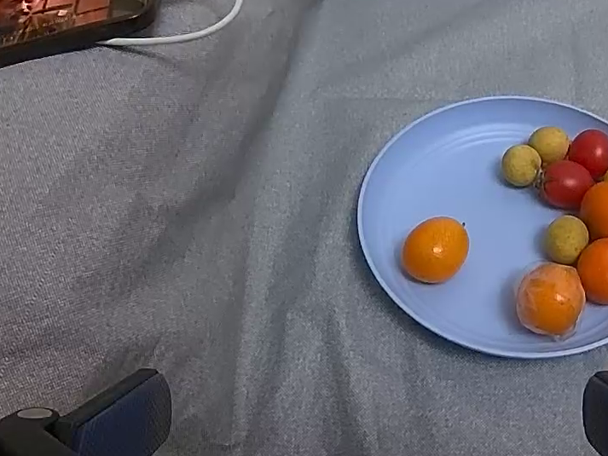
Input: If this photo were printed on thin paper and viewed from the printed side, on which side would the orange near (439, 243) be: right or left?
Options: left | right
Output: right
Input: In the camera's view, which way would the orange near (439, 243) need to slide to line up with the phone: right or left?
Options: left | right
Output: left
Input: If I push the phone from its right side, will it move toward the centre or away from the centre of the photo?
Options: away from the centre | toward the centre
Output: away from the centre
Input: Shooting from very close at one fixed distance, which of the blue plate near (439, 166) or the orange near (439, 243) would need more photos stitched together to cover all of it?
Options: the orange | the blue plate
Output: the blue plate
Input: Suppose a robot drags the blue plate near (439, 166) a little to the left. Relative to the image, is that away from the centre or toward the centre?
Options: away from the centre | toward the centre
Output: toward the centre
